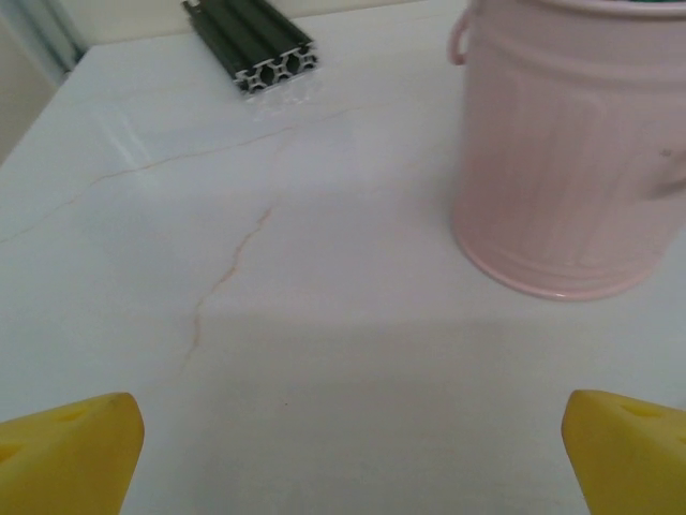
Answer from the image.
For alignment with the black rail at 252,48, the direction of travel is left.
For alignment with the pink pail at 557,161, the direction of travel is right.
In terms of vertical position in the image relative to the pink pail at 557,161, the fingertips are further down.
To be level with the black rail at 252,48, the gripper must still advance 26.0 centimetres.
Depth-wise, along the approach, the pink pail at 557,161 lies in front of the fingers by 5.4 centimetres.
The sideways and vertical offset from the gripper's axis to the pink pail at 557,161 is 6.1 centimetres right and 4.4 centimetres up.
